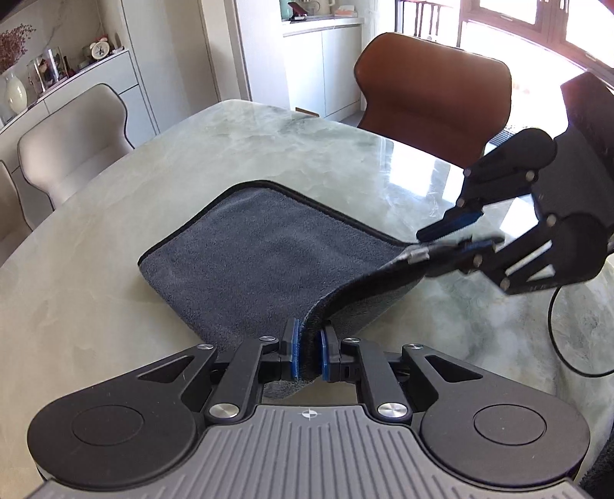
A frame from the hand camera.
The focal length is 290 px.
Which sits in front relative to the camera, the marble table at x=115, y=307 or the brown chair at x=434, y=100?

The marble table

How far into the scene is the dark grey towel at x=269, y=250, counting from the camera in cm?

28.4cm

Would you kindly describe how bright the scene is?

Brightly lit, with daylight from windows

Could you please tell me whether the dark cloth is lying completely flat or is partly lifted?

The cloth is partly lifted, with one edge raised and the rest lying flat.

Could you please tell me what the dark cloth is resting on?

A marble-look table

